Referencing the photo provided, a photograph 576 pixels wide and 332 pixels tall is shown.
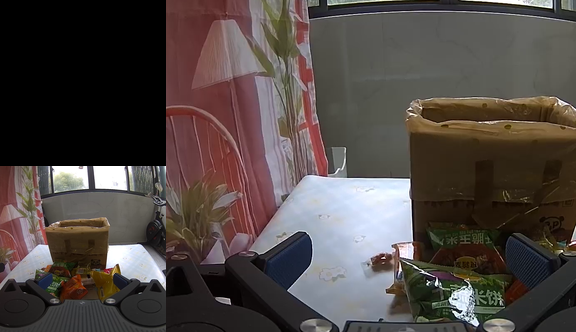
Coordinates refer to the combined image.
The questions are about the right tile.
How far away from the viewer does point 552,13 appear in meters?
1.523

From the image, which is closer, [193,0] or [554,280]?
[554,280]

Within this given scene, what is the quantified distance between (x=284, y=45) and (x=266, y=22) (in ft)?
0.372

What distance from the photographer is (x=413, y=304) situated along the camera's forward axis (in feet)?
1.049

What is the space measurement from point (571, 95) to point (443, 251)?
1774 mm

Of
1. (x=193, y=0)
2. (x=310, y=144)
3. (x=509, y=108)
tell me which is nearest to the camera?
(x=193, y=0)

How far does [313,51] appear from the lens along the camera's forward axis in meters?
1.585

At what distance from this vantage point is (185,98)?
0.415m

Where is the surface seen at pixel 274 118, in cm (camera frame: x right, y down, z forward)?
(-24.2, -11.6, 73.8)

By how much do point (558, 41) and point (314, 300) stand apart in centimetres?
186.5

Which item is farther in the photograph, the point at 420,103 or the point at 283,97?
the point at 283,97

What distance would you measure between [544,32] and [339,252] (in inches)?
67.13

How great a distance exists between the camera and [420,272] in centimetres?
34.0

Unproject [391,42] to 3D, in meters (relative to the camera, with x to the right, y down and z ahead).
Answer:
(0.097, -0.655, 1.558)

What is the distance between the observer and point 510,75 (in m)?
1.601

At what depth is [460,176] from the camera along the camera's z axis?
0.448 metres

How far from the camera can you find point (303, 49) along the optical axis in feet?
2.983
